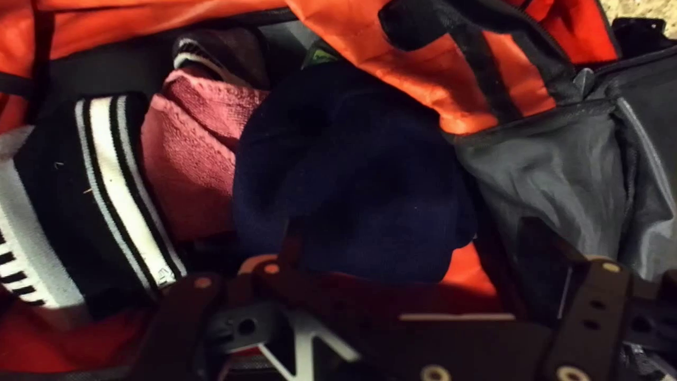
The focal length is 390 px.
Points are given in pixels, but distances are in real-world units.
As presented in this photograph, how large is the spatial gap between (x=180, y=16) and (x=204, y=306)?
24.9 centimetres

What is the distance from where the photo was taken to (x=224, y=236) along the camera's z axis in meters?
0.325

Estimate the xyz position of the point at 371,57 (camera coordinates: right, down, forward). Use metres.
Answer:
(0.019, -0.084, 0.244)

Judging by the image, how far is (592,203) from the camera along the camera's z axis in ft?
0.738

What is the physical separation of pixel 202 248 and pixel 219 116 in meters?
0.126

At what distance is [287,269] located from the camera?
0.115m

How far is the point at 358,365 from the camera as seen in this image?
0.077 m

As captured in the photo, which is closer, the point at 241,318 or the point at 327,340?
the point at 327,340

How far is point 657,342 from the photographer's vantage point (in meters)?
0.113

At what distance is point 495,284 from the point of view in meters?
0.368

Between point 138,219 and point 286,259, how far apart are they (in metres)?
0.207

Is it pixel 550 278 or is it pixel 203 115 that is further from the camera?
pixel 203 115

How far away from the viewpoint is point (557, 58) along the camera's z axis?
0.205 m

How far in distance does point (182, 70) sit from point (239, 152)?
0.236 feet

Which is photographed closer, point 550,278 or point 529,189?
point 550,278

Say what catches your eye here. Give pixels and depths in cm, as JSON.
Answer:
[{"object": "striped knit", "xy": [58, 184], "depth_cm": 26.6}, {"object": "pink cloth", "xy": [190, 163], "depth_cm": 27.9}, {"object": "small green tag", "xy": [320, 56], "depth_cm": 28.3}, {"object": "head sock", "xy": [344, 159], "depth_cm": 24.6}]

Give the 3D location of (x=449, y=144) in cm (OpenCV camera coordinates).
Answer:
(7.2, -3.1, 25.8)

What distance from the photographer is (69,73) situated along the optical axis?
1.009ft
